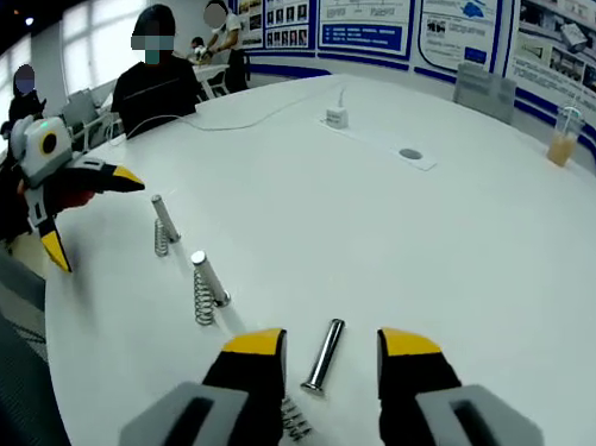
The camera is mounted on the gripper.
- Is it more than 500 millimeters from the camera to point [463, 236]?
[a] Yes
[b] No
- [b] No
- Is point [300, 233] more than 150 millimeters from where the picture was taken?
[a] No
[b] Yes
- [b] Yes
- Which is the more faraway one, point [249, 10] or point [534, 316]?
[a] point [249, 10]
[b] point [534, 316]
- [a] point [249, 10]
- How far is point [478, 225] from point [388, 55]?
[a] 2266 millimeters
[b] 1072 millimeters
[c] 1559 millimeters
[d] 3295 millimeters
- [a] 2266 millimeters
